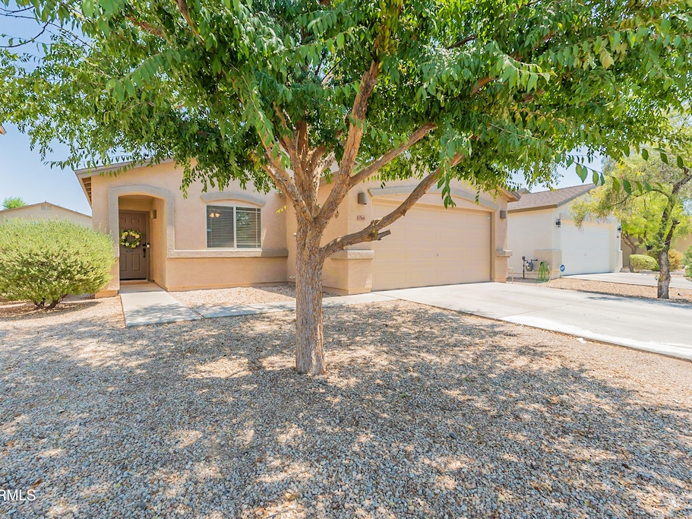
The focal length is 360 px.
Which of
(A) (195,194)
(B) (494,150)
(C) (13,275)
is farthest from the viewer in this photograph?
(A) (195,194)

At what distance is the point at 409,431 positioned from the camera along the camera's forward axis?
9.40 ft

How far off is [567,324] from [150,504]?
22.3 ft

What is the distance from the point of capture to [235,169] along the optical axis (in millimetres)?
4105

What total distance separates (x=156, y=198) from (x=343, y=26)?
32.8 feet

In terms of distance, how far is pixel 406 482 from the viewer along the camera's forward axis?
2.27 m

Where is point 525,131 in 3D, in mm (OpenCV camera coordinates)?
(1520, -1091, 3059)

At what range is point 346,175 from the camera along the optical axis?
3.72 m

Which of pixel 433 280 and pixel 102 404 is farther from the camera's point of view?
pixel 433 280

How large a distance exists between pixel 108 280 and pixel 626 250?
89.5ft

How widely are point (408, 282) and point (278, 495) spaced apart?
8.95m

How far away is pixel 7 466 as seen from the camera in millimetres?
2313

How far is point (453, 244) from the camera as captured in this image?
1173cm

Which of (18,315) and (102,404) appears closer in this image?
(102,404)

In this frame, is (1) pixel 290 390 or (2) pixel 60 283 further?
(2) pixel 60 283

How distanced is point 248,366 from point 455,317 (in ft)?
14.6

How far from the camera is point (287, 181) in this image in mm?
3722

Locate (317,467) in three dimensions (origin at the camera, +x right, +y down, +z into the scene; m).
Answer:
(-0.20, 1.41, 2.40)

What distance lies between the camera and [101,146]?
4.21 metres

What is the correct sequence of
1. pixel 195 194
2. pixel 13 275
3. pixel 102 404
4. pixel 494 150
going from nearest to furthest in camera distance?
pixel 102 404
pixel 494 150
pixel 13 275
pixel 195 194

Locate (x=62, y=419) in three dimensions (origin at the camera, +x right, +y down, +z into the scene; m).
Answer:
(-2.38, 1.34, 2.93)

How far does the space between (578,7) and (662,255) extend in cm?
1082

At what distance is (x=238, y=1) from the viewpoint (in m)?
2.03
